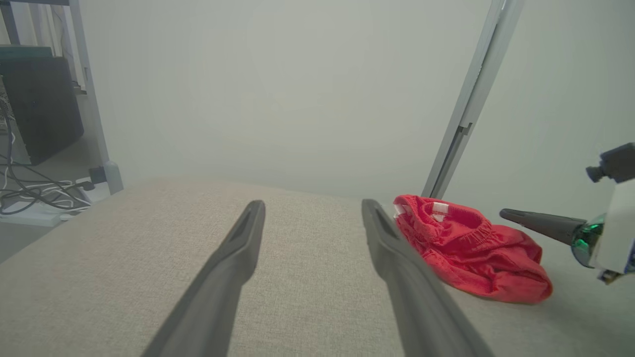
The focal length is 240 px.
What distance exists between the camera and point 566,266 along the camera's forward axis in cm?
34.4

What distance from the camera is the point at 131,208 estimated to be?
34.3 cm

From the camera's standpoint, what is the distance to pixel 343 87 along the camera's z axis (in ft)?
2.021

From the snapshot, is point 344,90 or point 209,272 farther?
point 344,90

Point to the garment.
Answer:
(466, 248)

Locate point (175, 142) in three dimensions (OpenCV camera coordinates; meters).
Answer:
(-0.405, -0.135, 0.689)

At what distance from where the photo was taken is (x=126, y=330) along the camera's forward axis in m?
0.190

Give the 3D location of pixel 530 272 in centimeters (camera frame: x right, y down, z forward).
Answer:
(23.4, 9.1, 25.9)

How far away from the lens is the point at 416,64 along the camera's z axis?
1.954 ft

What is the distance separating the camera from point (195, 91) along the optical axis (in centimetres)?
62.2

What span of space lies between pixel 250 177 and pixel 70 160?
4.236 ft

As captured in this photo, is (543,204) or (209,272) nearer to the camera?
(209,272)

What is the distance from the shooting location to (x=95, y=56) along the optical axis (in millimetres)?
586

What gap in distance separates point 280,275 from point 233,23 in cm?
57.6

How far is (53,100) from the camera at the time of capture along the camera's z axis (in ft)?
4.192

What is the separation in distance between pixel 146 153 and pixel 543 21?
43.25 inches

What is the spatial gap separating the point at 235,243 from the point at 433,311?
5.8 cm

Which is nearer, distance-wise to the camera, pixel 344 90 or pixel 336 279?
pixel 336 279
